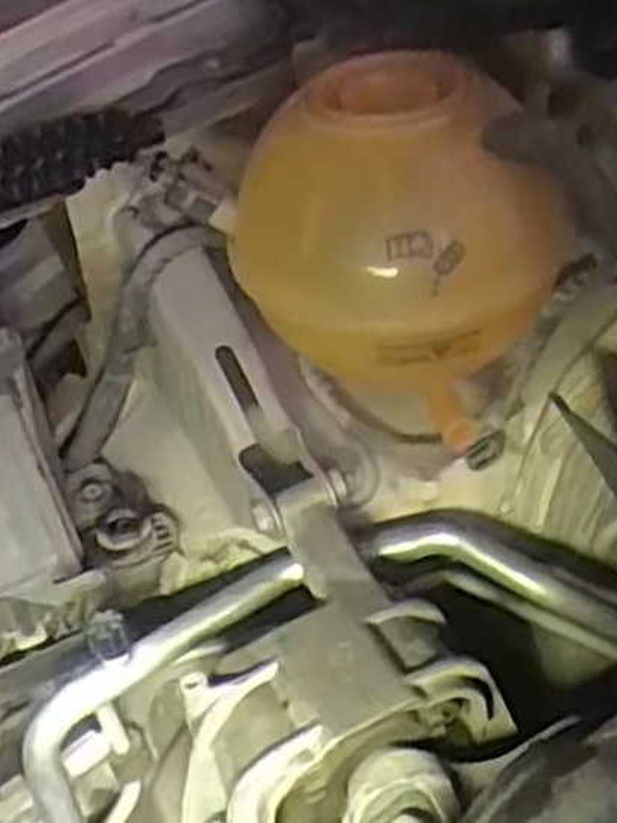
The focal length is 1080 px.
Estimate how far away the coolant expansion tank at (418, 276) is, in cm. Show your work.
Edges: (258, 136), (541, 310)
Actual size: about 15.6 cm
Size in pixels = sqrt((541 - 258)^2 + (310 - 136)^2) = 332 px
Depth = focal length * actual size / size in pixels = 1080 * 15.6 / 332 = 50.7 cm
